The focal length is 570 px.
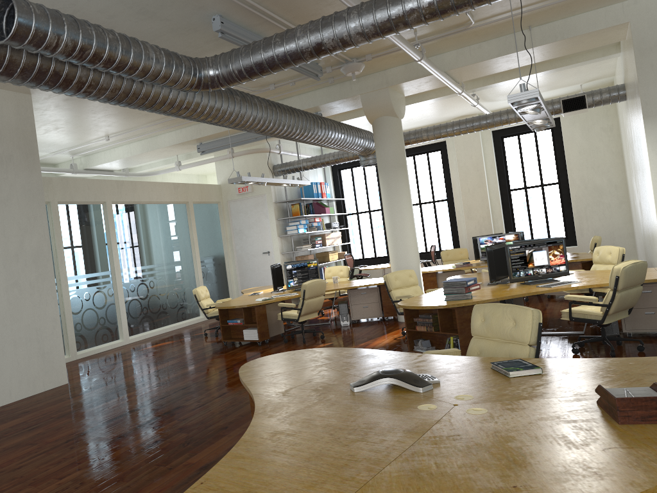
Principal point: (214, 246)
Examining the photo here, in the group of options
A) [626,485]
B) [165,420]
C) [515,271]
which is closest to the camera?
[626,485]

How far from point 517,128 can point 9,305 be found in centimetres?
1357

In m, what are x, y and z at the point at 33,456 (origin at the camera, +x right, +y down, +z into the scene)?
(-1.71, 1.99, 5.38)

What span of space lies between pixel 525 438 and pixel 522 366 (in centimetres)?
112

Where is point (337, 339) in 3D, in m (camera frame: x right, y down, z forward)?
(2.02, 1.53, 9.35)

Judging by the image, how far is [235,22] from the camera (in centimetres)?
695

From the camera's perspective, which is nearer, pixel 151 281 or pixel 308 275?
pixel 308 275

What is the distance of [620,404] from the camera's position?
2447 mm

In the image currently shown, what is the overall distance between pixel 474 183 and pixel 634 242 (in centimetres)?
384

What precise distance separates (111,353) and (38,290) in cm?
303

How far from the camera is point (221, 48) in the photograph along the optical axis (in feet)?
25.5

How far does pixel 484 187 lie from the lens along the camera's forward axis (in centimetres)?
1519

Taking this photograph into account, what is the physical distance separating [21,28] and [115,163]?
32.5 ft

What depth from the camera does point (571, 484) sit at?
1980 millimetres

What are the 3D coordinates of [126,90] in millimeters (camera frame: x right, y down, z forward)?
(-878, -1550, 5668)

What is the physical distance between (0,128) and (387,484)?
756 centimetres

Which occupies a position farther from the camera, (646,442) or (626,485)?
(646,442)

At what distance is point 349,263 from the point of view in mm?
15716

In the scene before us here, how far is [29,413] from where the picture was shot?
7.11 metres

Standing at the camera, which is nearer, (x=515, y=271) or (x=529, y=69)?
(x=515, y=271)

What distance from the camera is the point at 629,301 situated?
622 cm

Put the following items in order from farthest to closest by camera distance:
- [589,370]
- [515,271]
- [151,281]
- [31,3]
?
1. [151,281]
2. [515,271]
3. [31,3]
4. [589,370]

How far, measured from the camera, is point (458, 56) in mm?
9206
